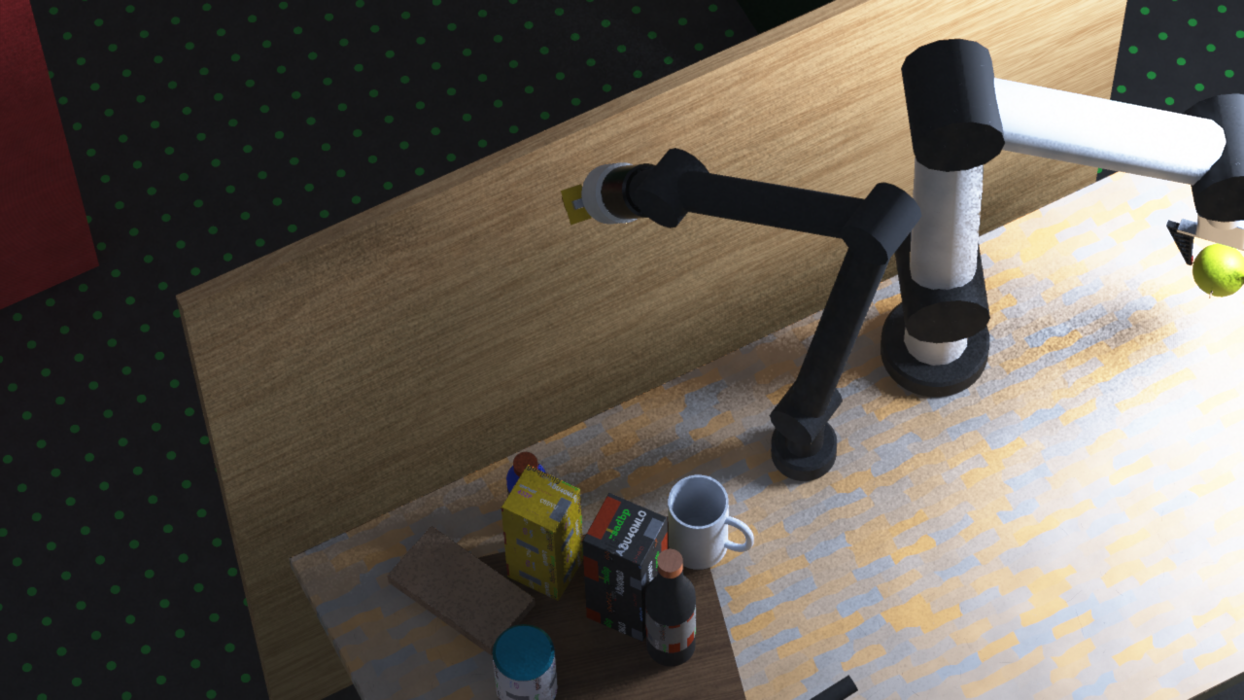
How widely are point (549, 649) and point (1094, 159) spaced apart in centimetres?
86.5

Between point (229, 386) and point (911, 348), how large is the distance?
0.854 meters

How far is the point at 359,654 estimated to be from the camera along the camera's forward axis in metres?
4.719

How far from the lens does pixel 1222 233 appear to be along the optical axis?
469.7 centimetres

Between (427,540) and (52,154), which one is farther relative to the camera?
(52,154)

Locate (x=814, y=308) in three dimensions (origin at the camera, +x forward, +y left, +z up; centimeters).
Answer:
(543.6, -27.1, 5.8)

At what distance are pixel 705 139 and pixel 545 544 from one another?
23.69 inches

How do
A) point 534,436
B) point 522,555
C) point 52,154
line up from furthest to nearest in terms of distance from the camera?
point 52,154
point 534,436
point 522,555

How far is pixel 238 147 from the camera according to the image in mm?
6158

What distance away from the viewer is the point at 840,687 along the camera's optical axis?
4.607 meters

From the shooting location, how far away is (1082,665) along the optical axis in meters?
4.697

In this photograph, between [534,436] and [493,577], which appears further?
[534,436]

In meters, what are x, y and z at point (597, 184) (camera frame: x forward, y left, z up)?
(4.542, 0.029, 0.195)

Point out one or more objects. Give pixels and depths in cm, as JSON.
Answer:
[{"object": "box", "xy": [622, 564], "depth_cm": 455.6}, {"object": "mug", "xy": [702, 522], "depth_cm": 479.4}]

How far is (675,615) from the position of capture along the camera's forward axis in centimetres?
458.2

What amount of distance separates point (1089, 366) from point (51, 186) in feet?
5.682

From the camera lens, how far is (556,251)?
4944 millimetres

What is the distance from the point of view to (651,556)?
4573 millimetres
